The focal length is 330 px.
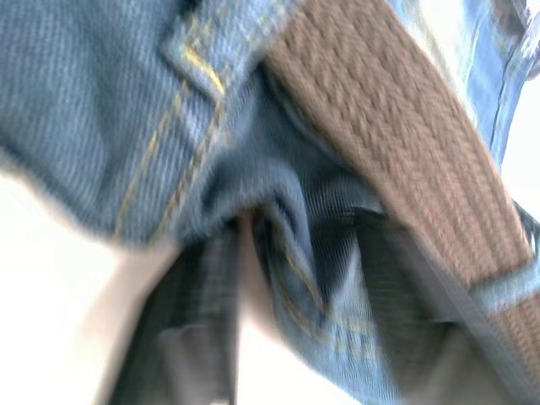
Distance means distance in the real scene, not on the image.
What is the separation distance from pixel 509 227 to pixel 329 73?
84mm

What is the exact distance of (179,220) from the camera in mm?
66

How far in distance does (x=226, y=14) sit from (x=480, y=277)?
115 millimetres

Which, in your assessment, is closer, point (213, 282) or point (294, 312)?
point (213, 282)

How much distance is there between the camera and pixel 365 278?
7.9cm

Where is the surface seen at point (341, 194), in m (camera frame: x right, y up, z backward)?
(0.021, 0.002, -0.097)

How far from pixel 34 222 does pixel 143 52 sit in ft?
0.13

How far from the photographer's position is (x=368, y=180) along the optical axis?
0.10 m

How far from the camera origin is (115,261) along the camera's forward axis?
72mm

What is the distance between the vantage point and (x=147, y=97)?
2.40 inches

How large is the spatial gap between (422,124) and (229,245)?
6.7cm

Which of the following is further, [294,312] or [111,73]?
[294,312]

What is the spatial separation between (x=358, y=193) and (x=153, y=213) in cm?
5.9

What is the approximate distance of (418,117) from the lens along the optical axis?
0.309 ft

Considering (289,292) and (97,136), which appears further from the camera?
(289,292)

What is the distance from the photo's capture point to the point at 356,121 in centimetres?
9.0

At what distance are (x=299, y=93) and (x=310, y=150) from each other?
0.02m

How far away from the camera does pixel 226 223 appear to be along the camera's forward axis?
0.07 m

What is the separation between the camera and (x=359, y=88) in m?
0.09

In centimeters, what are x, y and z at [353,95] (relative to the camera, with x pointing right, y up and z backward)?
(2.3, 2.8, -8.8)

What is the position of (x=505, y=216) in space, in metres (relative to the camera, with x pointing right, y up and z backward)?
(0.081, -0.006, -0.111)
